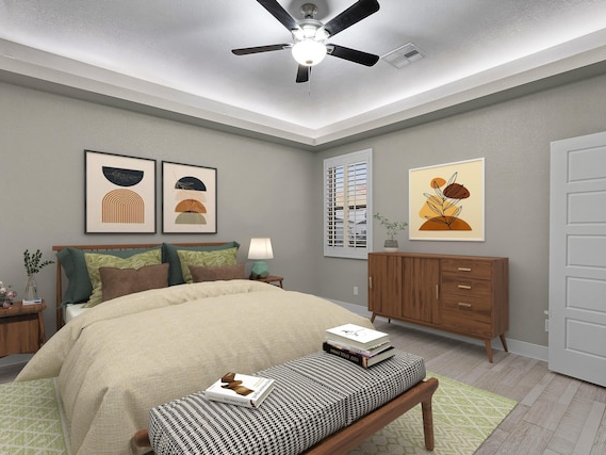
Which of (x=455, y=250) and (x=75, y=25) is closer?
(x=75, y=25)

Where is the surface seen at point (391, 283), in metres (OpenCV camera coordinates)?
(1.01, 0.64, 3.75)

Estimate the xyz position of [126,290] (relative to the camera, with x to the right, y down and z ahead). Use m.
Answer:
(-1.49, 0.53, 2.90)

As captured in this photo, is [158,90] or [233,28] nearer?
[233,28]

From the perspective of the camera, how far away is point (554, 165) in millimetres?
2728

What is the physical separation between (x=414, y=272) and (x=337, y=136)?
7.11 ft

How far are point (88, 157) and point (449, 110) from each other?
369 centimetres

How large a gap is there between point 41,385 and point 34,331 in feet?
1.40

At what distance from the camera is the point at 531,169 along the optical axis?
3.05 m

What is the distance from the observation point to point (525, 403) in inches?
88.7

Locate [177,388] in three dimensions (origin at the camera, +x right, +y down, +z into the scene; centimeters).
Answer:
(-56, 72, 151)

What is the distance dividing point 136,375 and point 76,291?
199 centimetres

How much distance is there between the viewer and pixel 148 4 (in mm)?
2396

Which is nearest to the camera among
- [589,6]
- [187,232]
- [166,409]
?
[166,409]

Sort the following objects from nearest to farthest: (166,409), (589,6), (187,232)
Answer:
1. (166,409)
2. (589,6)
3. (187,232)

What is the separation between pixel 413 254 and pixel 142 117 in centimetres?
332

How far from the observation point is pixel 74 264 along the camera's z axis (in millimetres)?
3062

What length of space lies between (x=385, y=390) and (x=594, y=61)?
2.88 m

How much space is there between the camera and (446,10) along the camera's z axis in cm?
237

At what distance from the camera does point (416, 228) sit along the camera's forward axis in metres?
3.98

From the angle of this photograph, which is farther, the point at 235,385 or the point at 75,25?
the point at 75,25

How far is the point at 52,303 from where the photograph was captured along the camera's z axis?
324 cm

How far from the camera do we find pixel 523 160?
3.10 metres
